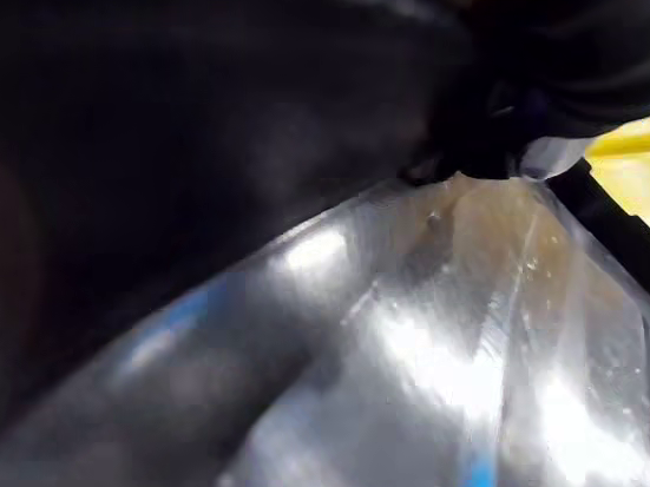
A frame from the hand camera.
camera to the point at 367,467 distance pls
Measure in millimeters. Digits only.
70
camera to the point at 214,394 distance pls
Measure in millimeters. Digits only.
59
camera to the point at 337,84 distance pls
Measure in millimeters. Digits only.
61
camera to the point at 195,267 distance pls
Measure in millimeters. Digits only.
62
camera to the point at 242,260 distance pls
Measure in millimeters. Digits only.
69
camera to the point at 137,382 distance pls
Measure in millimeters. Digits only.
54
